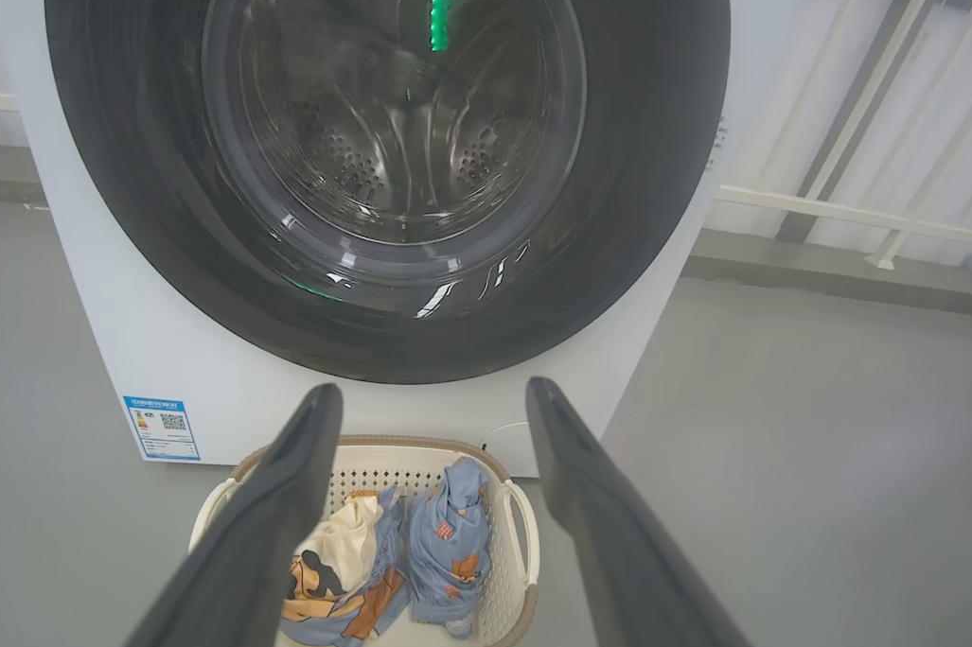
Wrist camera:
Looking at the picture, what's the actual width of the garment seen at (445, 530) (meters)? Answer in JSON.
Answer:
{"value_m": 0.082}
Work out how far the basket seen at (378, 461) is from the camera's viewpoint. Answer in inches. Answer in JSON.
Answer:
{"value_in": 20.4}
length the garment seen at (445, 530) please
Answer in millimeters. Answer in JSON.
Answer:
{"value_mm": 152}
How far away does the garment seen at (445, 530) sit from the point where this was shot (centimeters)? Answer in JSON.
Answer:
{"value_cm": 44.6}
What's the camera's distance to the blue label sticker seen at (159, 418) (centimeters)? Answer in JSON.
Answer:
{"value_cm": 52.8}
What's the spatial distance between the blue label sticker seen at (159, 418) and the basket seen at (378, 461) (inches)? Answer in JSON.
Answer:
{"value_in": 10.1}
